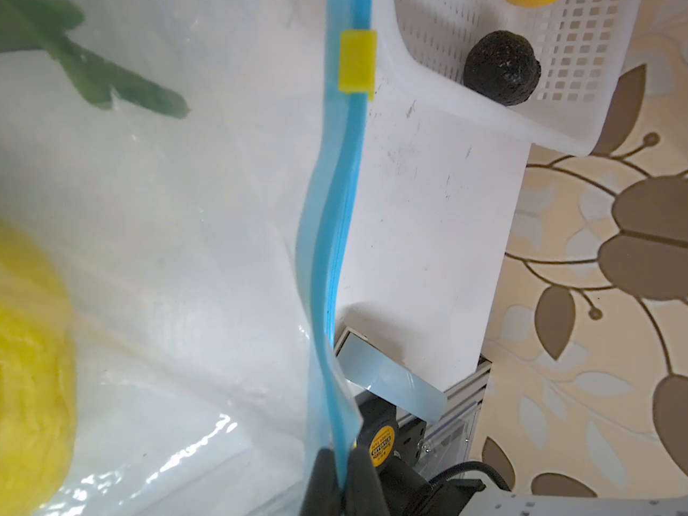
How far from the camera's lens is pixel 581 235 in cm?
53.2

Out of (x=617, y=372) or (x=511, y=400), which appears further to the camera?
(x=511, y=400)

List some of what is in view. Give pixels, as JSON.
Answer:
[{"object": "light-blue zipper", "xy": [334, 223]}]

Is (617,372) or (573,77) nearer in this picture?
(573,77)

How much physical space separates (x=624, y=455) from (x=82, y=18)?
2.388 ft

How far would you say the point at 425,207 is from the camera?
374 mm

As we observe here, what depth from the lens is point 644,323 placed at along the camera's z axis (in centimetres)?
48.8

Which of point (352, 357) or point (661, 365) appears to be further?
point (661, 365)

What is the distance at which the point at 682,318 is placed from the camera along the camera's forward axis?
0.46m

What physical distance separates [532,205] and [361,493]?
596mm

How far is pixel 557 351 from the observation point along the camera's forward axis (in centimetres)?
56.5

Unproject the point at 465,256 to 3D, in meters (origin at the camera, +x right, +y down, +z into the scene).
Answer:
(0.157, -0.001, 0.462)

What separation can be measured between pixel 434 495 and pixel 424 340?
159 mm

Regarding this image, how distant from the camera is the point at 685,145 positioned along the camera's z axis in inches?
17.65

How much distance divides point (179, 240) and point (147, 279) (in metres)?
0.03

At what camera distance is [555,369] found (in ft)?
1.86

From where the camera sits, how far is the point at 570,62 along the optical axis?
0.36 meters

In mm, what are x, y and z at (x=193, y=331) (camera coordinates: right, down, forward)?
(-96, 44, 227)
